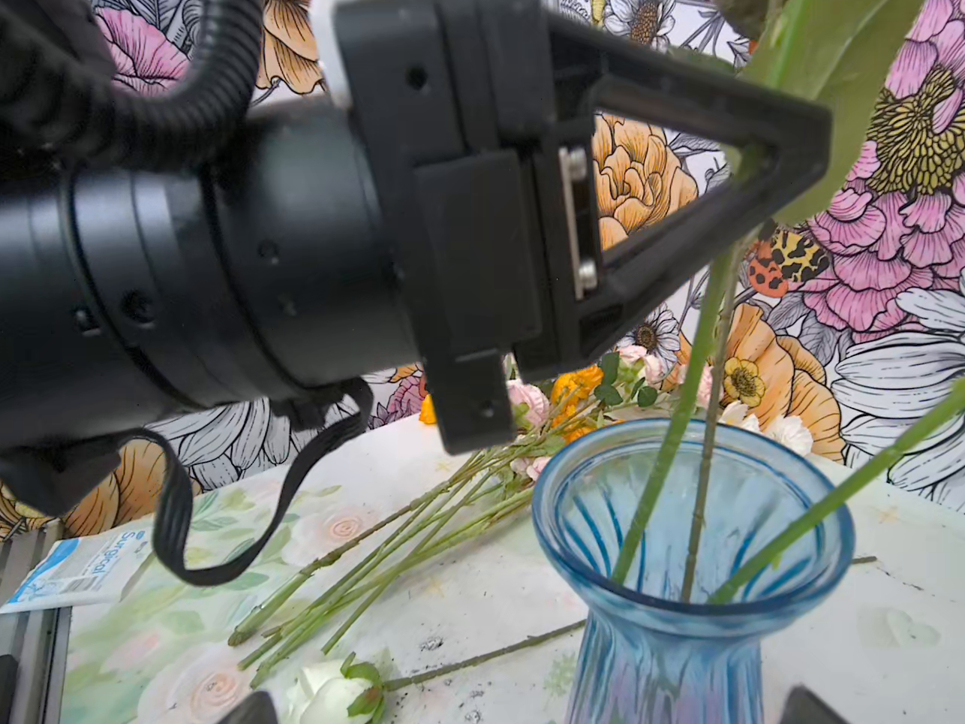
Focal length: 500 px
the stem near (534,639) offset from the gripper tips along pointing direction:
8.6 inches.
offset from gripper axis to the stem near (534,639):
Right by 0.3 inches, then down by 8.8 inches.
